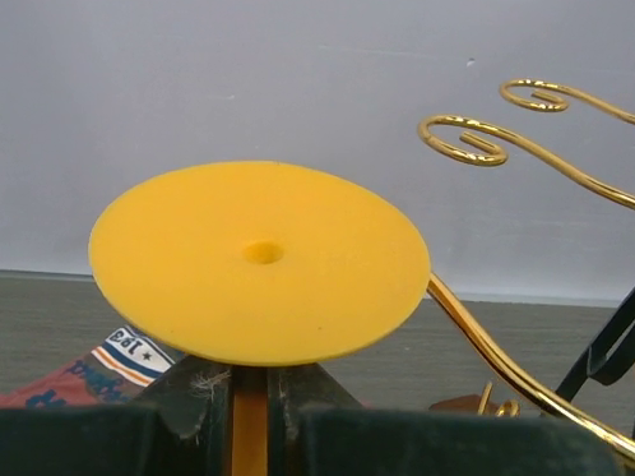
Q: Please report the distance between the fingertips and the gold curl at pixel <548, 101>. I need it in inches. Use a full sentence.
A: The Euclidean distance from the gripper fingertips to the gold curl at pixel <548, 101> is 15.9 inches.
